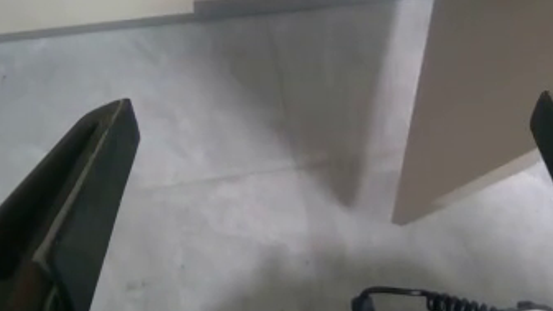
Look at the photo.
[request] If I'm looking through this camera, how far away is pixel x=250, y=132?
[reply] 81.1 cm.
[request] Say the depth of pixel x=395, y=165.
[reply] 81.8 cm.
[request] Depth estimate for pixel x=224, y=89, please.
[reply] 82.3 cm.
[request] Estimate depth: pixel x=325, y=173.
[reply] 80.4 cm.
